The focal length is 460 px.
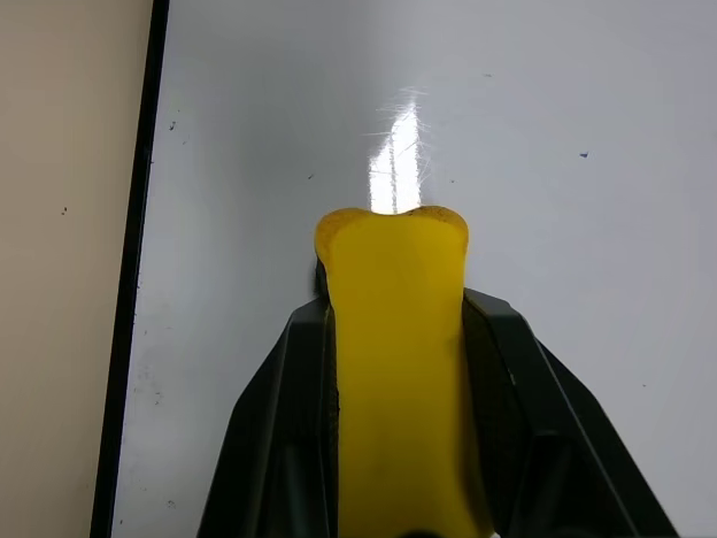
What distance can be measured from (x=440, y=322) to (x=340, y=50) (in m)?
0.088

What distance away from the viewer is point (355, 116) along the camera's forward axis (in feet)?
0.420

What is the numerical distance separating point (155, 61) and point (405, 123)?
72 mm

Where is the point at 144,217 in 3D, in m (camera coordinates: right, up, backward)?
(-0.056, 0.013, -0.118)

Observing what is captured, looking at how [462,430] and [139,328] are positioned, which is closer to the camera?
[462,430]

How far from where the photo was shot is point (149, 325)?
11.0cm

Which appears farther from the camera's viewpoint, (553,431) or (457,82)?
(457,82)

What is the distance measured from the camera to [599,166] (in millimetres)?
130

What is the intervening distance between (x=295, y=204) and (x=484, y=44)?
7.5 centimetres

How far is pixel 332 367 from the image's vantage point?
0.244 ft

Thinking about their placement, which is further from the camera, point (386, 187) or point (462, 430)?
point (386, 187)

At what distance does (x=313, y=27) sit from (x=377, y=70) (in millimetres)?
23

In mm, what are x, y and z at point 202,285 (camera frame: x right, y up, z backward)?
(-39, -4, -114)

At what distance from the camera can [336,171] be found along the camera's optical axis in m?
0.124

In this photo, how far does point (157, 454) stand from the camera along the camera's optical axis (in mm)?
105

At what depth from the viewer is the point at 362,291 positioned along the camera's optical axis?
89 millimetres

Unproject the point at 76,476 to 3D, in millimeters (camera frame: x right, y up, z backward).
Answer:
(-68, -50, -107)

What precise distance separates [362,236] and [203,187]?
52 millimetres

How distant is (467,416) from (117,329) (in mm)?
89

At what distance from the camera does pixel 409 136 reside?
0.421ft

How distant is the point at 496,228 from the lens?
124 mm
